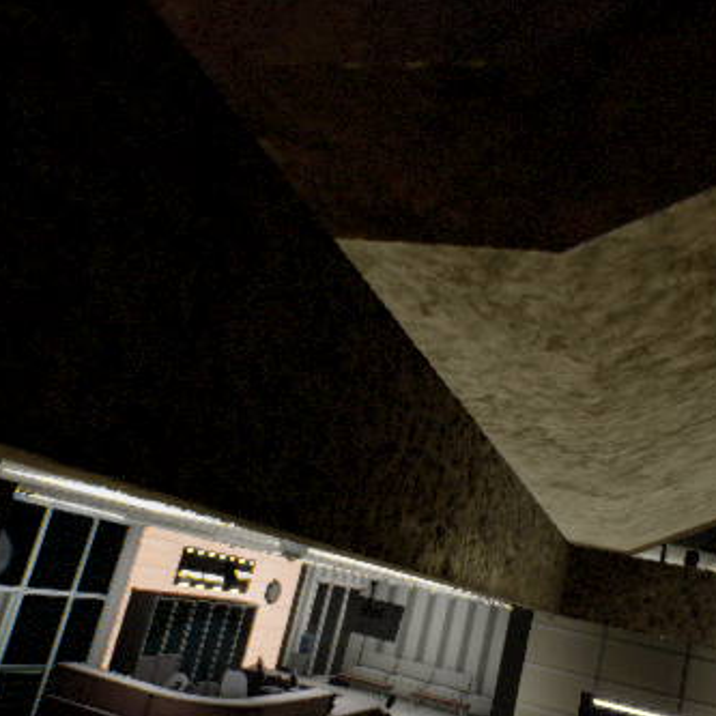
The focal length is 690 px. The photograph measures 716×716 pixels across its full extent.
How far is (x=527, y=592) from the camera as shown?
1.98 meters

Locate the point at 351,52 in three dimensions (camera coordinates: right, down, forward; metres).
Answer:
(0.00, -0.20, 0.51)

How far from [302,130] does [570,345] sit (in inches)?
16.5

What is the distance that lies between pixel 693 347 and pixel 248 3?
0.69 m

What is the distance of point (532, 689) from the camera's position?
25.9 ft

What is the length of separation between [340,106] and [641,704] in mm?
8726

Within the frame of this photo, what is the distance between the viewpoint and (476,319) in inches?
33.2

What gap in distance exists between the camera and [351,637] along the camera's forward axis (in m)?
20.5

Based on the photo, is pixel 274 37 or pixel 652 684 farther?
pixel 652 684

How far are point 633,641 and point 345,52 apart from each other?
343 inches

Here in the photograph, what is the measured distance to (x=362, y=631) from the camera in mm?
15549

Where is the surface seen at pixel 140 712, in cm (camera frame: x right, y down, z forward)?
(-281, 470, 905)

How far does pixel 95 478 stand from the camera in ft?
1.86

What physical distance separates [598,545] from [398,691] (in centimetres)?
1885

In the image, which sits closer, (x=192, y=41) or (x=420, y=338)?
(x=192, y=41)

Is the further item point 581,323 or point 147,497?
point 581,323

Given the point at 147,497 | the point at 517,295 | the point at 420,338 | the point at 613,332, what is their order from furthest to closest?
the point at 420,338
the point at 613,332
the point at 517,295
the point at 147,497

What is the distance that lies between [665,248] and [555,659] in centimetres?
850

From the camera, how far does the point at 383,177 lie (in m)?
0.62

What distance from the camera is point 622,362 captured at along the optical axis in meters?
0.90

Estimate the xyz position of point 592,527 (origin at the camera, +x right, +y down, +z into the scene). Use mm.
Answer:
(793, 574, 2176)

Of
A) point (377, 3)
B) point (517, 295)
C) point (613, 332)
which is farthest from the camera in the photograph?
point (613, 332)

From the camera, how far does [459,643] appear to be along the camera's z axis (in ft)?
64.7
